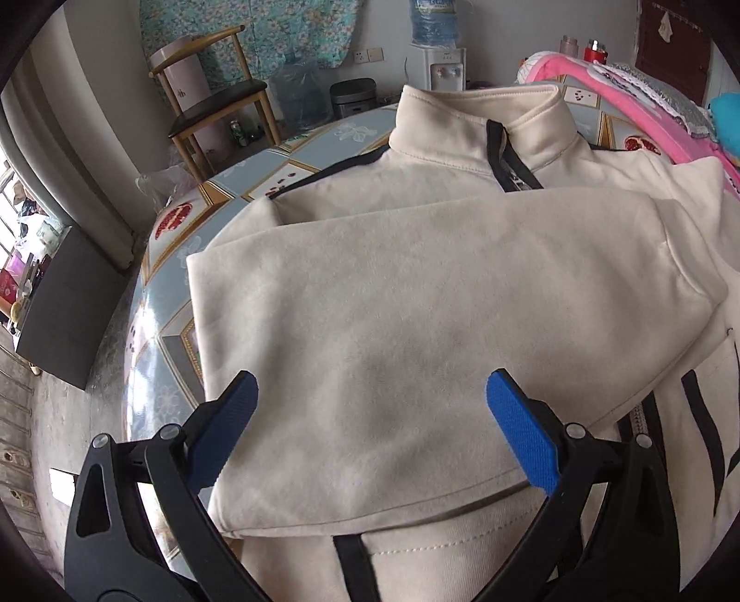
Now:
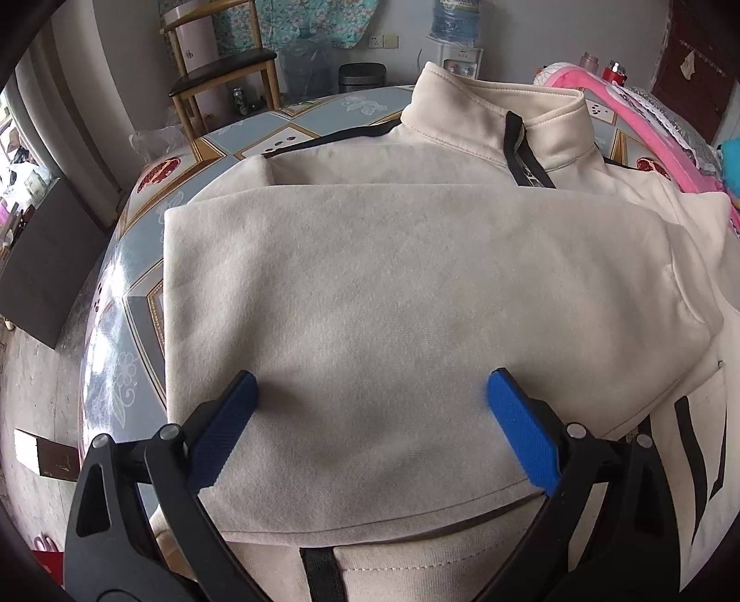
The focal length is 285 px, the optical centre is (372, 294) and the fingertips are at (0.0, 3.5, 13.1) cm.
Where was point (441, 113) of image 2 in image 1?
[425, 133]
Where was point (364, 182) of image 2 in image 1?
[362, 211]
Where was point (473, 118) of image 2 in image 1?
[455, 133]
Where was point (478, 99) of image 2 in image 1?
[458, 113]
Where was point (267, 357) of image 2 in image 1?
[293, 374]
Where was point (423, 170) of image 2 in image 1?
[414, 191]
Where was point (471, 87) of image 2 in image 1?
[450, 101]
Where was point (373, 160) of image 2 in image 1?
[368, 188]
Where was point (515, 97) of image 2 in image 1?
[494, 102]
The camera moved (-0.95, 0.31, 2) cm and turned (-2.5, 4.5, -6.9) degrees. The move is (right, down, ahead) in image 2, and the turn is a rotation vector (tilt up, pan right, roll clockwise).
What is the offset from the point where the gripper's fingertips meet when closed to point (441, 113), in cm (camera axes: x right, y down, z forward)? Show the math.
In image 1: (425, 133)
Lens distortion: too large to triangulate
Depth ≈ 18.0 cm
Right of the camera ≈ 5.3 cm
Down from the camera ≈ -13.8 cm
From the fingertips = (right, down, depth) - fingertips = (5.3, -13.8, 18.0) - (0.0, 3.5, 13.1) = (5.3, -17.3, 4.9) cm
Between the fingers? no
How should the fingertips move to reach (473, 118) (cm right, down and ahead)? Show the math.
In image 1: (455, 133)
Lens distortion: too large to triangulate
Depth ≈ 17.8 cm
Right of the camera ≈ 7.8 cm
Down from the camera ≈ -13.5 cm
From the fingertips = (right, down, depth) - fingertips = (7.8, -13.5, 17.8) - (0.0, 3.5, 13.1) = (7.8, -17.0, 4.7) cm
Between the fingers? no
